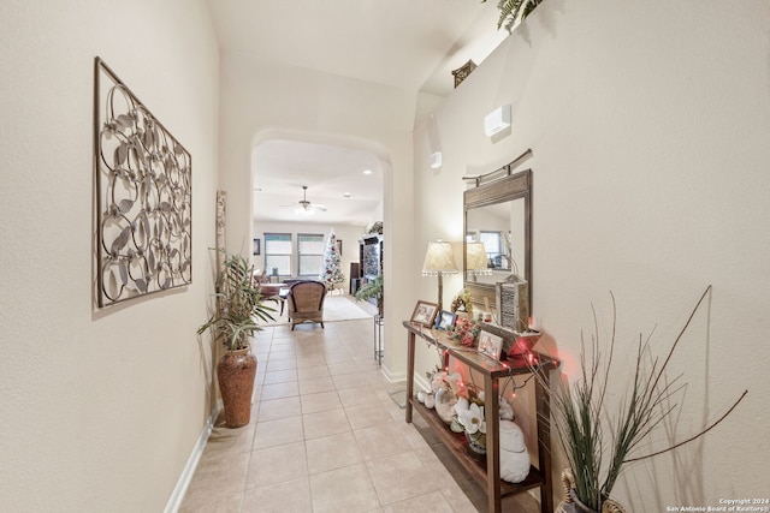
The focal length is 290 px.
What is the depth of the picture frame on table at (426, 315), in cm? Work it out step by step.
Endpoints: (429, 301), (421, 325)
True size ≈ 21.0 cm
Size in the image = sqrt((429 - 421)^2 + (325 - 301)^2) = 25 px
Depth = focal length * true size / size in the image = 290 * 21.0 / 25 = 243.6 cm
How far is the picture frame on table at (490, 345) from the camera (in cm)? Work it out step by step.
Endpoints: (478, 339), (502, 349)
True size ≈ 14.7 cm
Size in the image = sqrt((502 - 478)^2 + (349 - 339)^2) = 26 px
Depth = focal length * true size / size in the image = 290 * 14.7 / 26 = 164.0 cm
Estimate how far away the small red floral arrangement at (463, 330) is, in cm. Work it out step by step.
Endpoints: (450, 331), (478, 338)
True size ≈ 18.7 cm
Size in the image = sqrt((478 - 450)^2 + (338 - 331)^2) = 29 px
Depth = focal length * true size / size in the image = 290 * 18.7 / 29 = 187.0 cm
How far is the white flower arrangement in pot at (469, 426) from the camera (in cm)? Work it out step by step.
Endpoints: (473, 401), (474, 451)
True size ≈ 30.0 cm
Size in the image = sqrt((474 - 473)^2 + (451 - 401)^2) = 50 px
Depth = focal length * true size / size in the image = 290 * 30.0 / 50 = 174.0 cm
